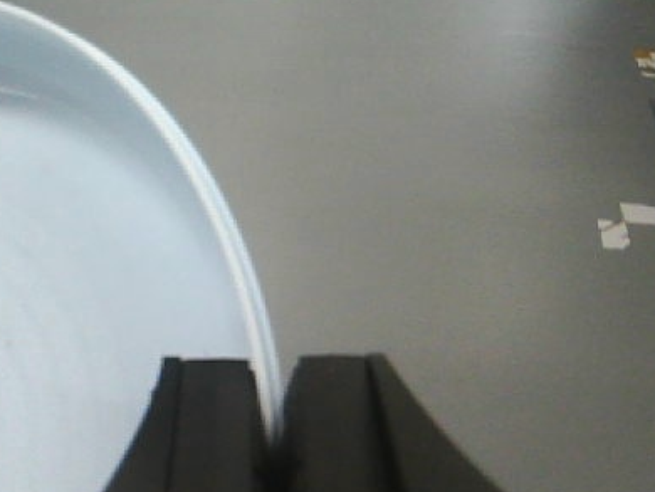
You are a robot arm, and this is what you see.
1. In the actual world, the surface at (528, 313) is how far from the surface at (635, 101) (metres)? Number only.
0.616
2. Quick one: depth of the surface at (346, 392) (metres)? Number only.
0.104
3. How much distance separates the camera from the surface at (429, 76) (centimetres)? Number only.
184.2
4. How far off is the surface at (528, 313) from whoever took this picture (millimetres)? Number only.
1389
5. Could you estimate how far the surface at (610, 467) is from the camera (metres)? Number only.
1.243
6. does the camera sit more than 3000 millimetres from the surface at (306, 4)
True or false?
false
